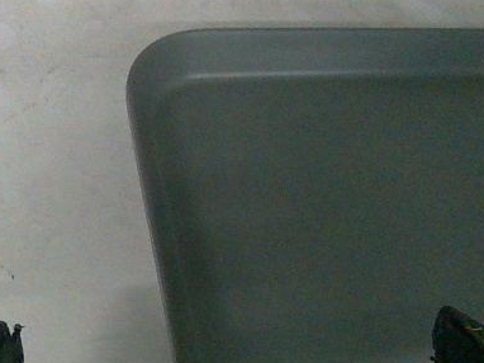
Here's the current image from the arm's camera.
How far left/right must the TCP travel to sit in line with the tray @ (347, 182) (millimeters)? Right by 50 mm
How far ahead of the fingertips, along the approach axis, is the tray @ (347, 182) (millimeters)? 80 mm
